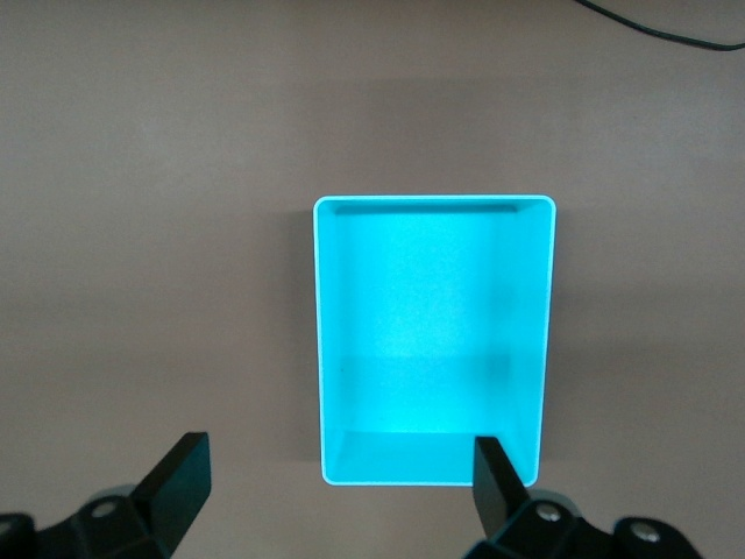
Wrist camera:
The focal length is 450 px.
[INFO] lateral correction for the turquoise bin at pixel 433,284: Right
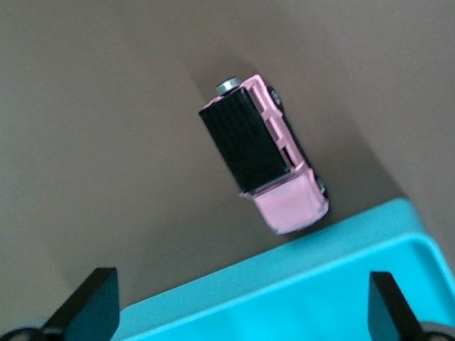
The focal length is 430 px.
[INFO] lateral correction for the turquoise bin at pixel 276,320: Right
